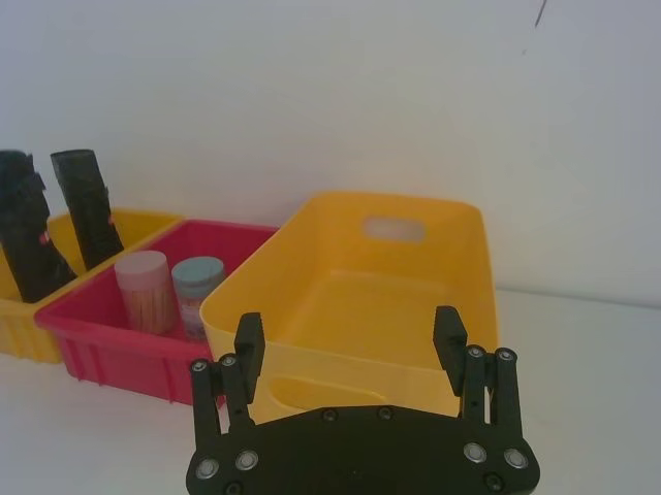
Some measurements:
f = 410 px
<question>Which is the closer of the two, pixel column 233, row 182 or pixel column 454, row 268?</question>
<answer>pixel column 454, row 268</answer>
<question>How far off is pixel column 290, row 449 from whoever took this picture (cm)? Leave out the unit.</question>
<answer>10.6</answer>
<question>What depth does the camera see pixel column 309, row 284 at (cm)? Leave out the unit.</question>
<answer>49.6</answer>
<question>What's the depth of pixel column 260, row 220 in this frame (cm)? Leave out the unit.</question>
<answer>58.8</answer>
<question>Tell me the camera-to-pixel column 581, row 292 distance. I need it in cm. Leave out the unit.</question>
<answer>50.8</answer>
